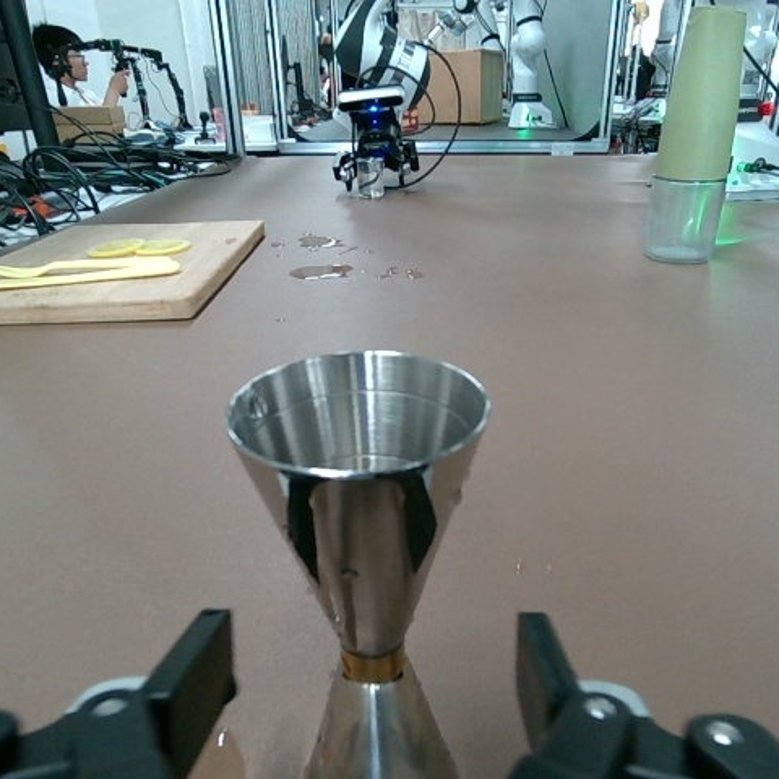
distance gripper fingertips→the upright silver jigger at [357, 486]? The upright silver jigger at [357, 486] sits 8.4 cm from the gripper's fingertips.
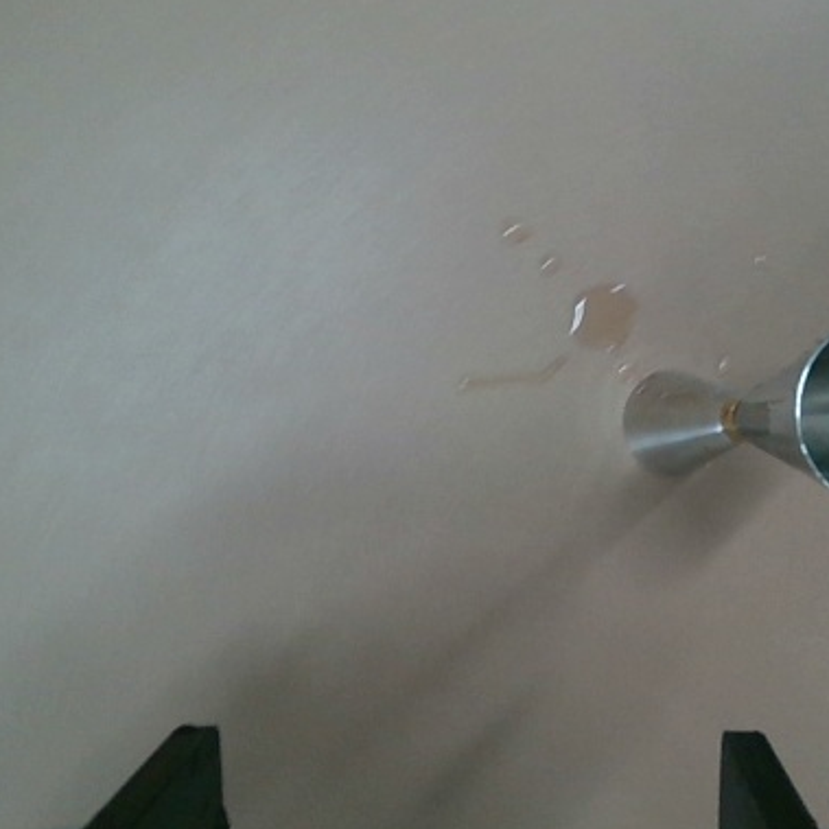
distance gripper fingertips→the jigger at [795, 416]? The jigger at [795, 416] sits 11.6 cm from the gripper's fingertips.
